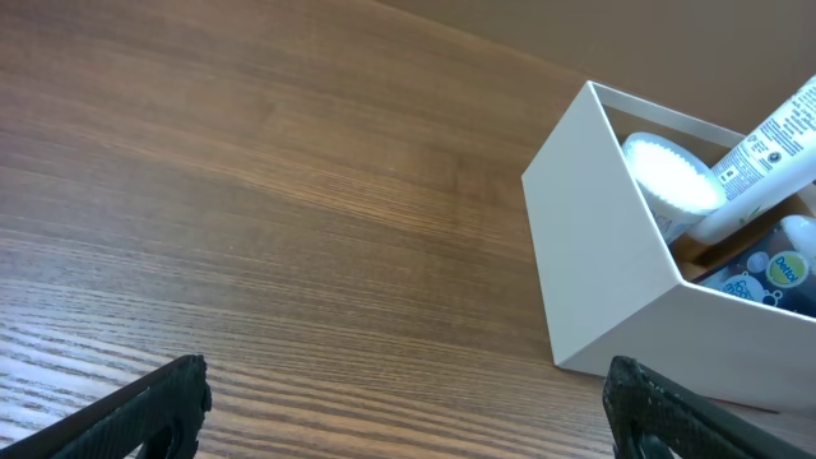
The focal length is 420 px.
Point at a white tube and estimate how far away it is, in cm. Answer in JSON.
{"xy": [766, 170], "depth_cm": 30.1}
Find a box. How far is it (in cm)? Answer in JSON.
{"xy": [729, 344], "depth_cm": 22.3}
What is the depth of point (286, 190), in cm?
28.9
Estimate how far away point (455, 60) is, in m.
0.499
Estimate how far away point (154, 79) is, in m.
0.321
